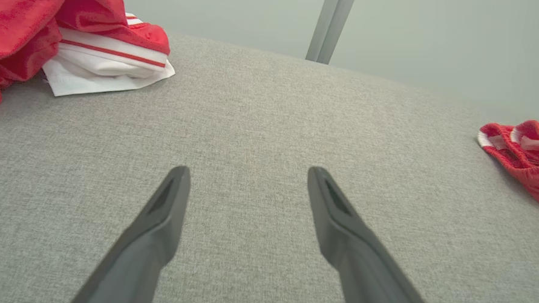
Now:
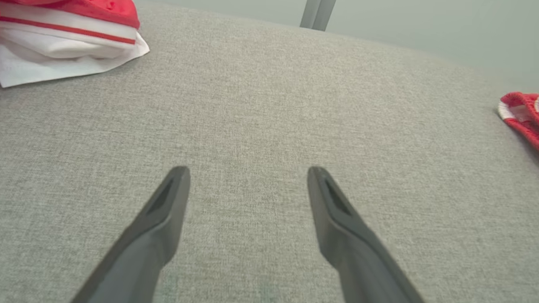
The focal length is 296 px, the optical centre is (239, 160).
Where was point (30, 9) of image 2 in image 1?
[85, 35]
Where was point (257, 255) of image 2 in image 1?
[260, 239]
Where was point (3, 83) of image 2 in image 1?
[56, 93]
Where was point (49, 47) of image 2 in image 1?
[97, 66]
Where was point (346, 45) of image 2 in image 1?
[345, 77]
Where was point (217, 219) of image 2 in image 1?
[228, 210]
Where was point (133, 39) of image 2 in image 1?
[163, 63]
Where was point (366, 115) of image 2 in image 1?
[358, 136]
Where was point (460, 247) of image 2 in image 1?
[432, 247]
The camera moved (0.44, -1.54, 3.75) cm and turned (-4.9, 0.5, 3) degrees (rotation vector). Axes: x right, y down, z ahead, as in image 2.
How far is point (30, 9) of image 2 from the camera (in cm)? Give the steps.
In image 1: (85, 35)
Lens distortion: too large to triangulate
Depth by eye ≈ 18.7 cm
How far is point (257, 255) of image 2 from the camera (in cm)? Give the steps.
In image 1: (260, 239)
Lens distortion: small
Without the rotation = (260, 239) rotated by (4.9, -0.5, -3) degrees = (260, 211)
Shift in y = 211 - 255 = -44 px
Pixels from centre = 211 - 160 = 51 px
Depth = (focal length · move down - pixels from centre · move ahead) / shift = (296 · (-1.54) - 51 · 3.75) / (-44) = (-455.84 - 191.25) / (-44) = -647.09 / (-44) = 14.7 cm
